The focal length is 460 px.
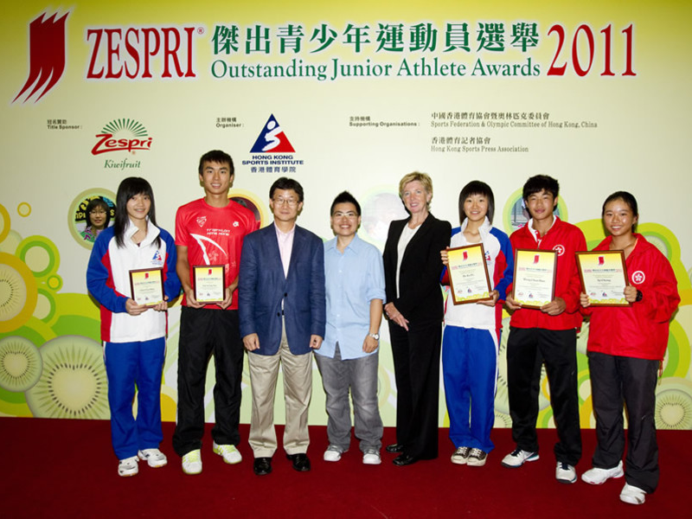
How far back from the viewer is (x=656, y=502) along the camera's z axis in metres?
2.66

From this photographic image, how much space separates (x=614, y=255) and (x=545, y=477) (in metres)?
1.47

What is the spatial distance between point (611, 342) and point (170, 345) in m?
3.38

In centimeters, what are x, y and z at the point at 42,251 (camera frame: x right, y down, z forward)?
(-267, -7, 401)

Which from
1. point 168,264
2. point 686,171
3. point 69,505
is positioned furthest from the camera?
point 686,171

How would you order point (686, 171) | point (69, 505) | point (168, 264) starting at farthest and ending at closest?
point (686, 171)
point (168, 264)
point (69, 505)

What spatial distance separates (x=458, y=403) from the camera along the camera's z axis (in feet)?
10.4

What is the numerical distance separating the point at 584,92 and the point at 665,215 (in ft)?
4.03

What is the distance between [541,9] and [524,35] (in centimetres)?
25

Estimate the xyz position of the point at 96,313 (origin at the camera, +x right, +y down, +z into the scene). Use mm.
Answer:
(-2192, 475, 4002)

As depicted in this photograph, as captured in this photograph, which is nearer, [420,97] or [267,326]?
[267,326]

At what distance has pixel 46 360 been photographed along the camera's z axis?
4040 mm

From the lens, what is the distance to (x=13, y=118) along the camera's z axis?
4.00 m

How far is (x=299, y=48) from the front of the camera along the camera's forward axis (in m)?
3.84

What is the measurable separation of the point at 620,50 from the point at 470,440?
11.0 feet

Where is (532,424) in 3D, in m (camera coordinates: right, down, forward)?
(1.27, 1.12, 3.11)

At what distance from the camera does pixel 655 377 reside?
2.70m

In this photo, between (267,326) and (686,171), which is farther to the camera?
(686,171)

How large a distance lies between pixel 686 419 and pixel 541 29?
3465mm

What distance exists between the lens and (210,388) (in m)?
3.95

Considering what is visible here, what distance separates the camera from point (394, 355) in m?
3.14

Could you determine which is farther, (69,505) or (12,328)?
(12,328)

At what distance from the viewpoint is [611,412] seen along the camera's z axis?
9.14ft
